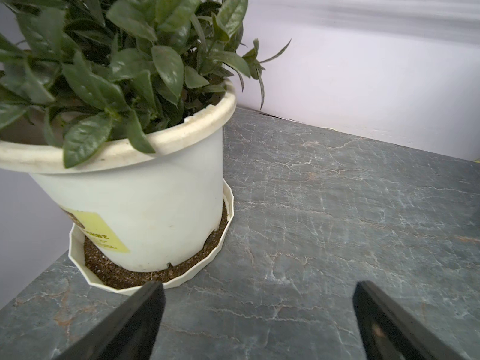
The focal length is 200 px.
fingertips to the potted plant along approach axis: 4.0 cm
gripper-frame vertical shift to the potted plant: Up by 7.0 cm
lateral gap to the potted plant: Left by 7.5 cm
